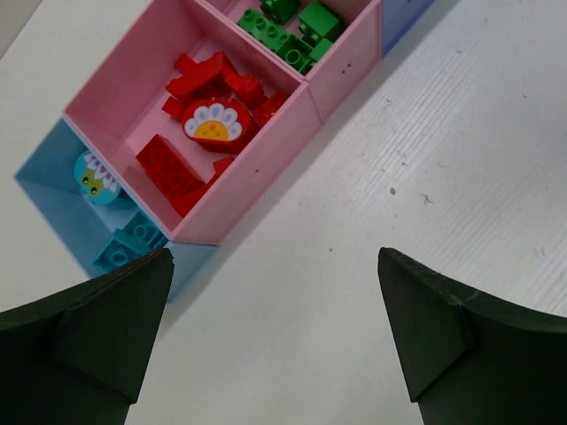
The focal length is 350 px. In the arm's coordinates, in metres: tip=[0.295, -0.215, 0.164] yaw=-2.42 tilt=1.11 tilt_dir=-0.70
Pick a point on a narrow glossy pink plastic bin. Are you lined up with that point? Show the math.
Narrow glossy pink plastic bin: at (117, 114)
Going straight down, the gripper lands at: (330, 269)
Offset right in the image ≈ -0.197 m
Offset up in the image ≈ 0.152 m
Image right, in the arm's axes = (cos(yaw), sin(yaw)) = (cos(-2.42), sin(-2.42)) = (-0.751, -0.661)
Image up, in the arm's axes = (-sin(yaw), cos(yaw)) = (0.661, -0.751)
Move = offset right × image right + offset up × image up = -0.197 × (-0.751, -0.661) + 0.152 × (0.661, -0.751) = (0.248, 0.016) m
Target = tip + move = (0.295, -0.215) + (0.248, 0.016) = (0.543, -0.199) m
Distance to move = √(0.248² + 0.016²) = 0.249 m
Lined up (within 0.02 m)? 0.249 ≥ 0.02, so no
